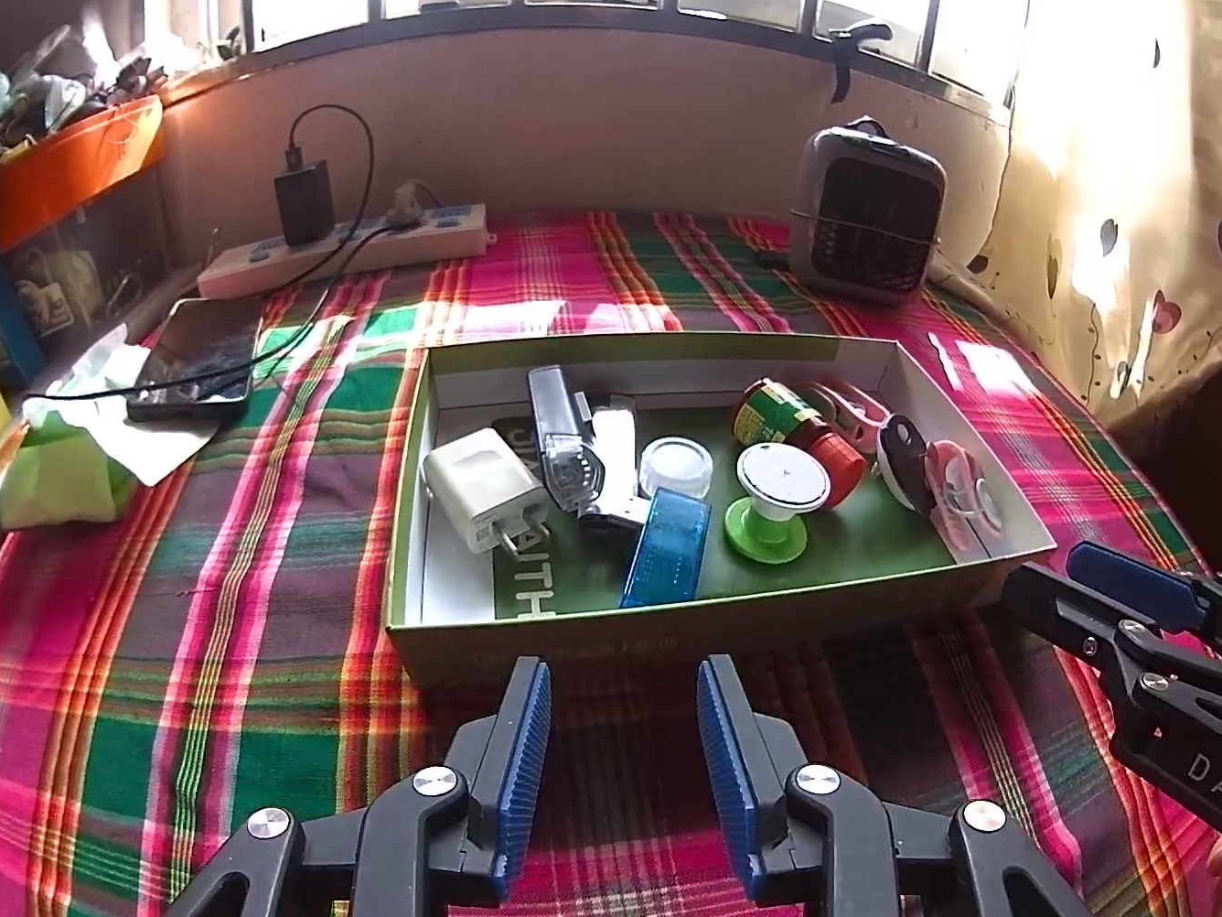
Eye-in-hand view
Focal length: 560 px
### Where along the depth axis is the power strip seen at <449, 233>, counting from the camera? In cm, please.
Somewhere near 38.2 centimeters.

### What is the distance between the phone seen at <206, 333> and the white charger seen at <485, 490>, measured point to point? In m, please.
0.264 meters

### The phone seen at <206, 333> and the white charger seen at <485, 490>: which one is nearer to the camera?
The white charger, I think.

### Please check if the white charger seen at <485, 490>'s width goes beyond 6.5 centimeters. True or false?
false

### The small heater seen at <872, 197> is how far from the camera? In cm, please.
Depth: 33.1 centimeters.

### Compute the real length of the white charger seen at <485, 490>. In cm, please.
That's around 5.0 centimeters.

